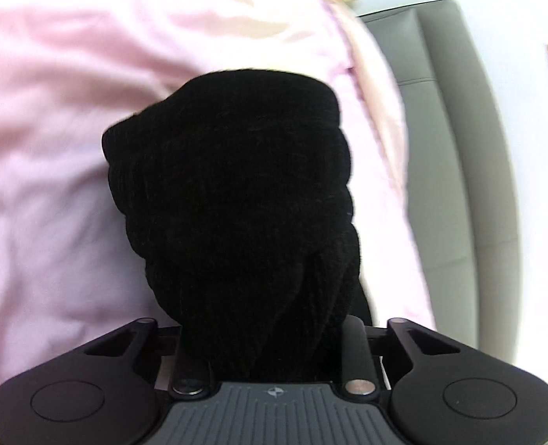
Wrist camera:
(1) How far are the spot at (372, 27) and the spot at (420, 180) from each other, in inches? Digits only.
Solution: 23.0
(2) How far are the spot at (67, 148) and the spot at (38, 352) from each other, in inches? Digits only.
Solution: 3.6
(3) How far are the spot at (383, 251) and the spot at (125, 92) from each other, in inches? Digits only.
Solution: 19.4
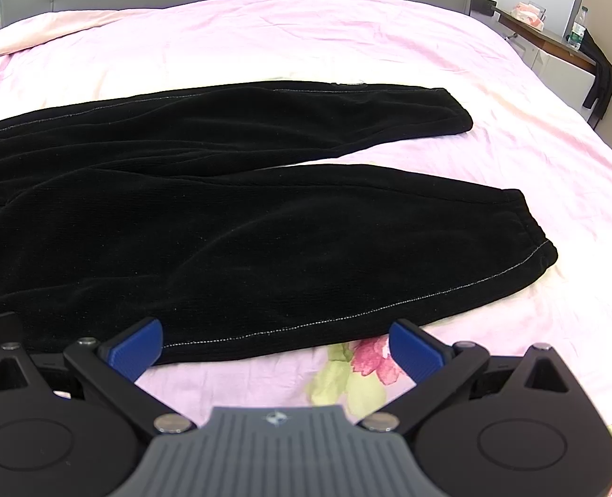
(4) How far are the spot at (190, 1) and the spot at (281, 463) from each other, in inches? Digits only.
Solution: 50.0
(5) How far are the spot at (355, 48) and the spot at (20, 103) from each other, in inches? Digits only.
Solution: 28.6
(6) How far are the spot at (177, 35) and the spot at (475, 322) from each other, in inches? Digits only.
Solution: 32.3
